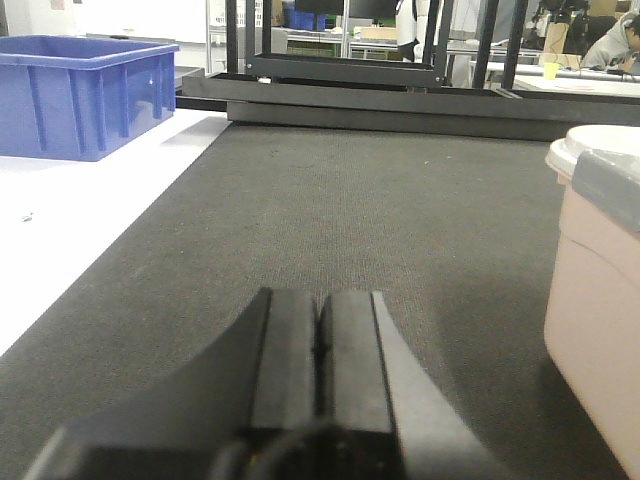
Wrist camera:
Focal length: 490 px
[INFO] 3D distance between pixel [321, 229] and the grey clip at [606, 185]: 12.5 inches
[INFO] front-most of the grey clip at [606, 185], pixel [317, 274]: The grey clip at [606, 185]
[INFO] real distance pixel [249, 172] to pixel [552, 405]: 21.2 inches
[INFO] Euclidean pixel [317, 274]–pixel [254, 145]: 19.8 inches
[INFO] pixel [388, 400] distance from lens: 3.0 inches
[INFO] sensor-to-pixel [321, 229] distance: 21.1 inches
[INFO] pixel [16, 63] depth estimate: 29.6 inches
